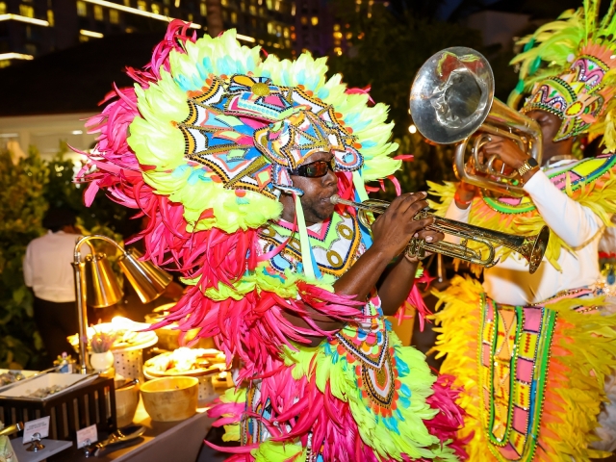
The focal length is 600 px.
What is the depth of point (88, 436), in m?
2.645
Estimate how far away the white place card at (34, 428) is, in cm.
247.9
